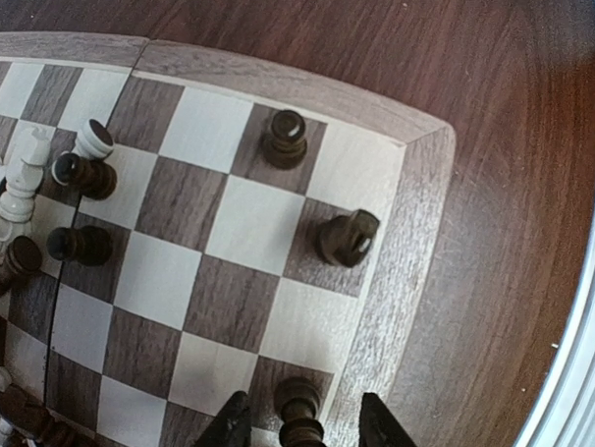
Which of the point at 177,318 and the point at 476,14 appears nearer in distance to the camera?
the point at 177,318

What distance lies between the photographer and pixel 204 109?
123 mm

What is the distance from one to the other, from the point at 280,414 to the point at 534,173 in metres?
0.181

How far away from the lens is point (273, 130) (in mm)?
98

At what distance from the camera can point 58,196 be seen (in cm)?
11.5

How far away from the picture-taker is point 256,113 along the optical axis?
0.406 ft

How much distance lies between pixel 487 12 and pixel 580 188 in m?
0.132

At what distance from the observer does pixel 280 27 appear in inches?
6.14

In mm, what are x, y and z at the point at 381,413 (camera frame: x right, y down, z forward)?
(22, 50, 76)

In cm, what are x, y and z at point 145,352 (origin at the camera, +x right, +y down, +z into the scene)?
(-5.9, 4.9, 11.2)

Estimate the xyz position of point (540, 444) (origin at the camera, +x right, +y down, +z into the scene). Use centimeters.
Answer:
(15.7, 14.1, 13.9)

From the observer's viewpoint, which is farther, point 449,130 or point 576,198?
point 576,198

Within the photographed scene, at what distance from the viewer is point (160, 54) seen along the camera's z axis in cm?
12.4

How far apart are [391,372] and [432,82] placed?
145 millimetres

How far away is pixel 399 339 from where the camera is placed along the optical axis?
11.9 cm

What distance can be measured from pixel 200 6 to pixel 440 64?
0.454 ft

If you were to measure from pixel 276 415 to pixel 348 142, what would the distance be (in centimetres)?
10.8

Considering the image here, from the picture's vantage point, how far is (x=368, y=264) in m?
0.121

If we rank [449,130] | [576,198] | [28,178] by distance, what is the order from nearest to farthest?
[28,178] → [449,130] → [576,198]

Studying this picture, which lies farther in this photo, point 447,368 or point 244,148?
point 447,368

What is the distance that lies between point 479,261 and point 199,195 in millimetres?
134

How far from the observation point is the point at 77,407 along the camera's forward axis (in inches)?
4.20

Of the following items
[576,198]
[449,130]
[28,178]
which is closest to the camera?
[28,178]
